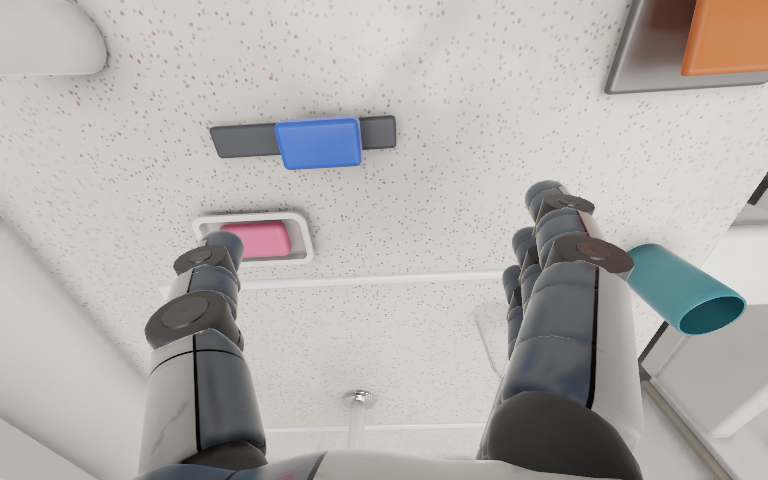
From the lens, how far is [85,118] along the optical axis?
0.267 metres

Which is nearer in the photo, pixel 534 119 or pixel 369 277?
pixel 534 119

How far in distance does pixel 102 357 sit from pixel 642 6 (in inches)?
30.23

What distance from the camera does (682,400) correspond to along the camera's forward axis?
1.461 metres

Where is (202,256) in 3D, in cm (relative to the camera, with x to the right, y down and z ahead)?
(-7.4, 0.7, 11.1)

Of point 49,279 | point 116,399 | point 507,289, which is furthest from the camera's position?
point 116,399

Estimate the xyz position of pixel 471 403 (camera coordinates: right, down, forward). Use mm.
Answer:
(173, 323, 540)

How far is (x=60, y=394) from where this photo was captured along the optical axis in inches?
14.66

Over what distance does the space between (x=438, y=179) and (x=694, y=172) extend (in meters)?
0.273

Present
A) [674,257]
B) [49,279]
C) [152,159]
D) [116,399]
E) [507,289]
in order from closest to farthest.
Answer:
[507,289], [152,159], [674,257], [49,279], [116,399]

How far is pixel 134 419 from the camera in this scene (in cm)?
47.4

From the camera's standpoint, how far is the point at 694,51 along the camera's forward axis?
185mm

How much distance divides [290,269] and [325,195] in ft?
0.396

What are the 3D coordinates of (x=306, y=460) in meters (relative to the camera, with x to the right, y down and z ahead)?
(-0.010, 0.029, 0.036)

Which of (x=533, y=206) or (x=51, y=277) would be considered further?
(x=51, y=277)

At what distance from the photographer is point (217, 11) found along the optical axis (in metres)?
0.223

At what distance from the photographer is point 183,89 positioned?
25.3 cm

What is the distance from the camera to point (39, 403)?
1.149ft

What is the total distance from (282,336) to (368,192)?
0.930 ft

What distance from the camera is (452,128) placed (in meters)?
0.270

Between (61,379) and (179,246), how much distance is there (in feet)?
0.853

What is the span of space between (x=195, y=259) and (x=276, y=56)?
0.214 m

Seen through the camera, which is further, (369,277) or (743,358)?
(743,358)
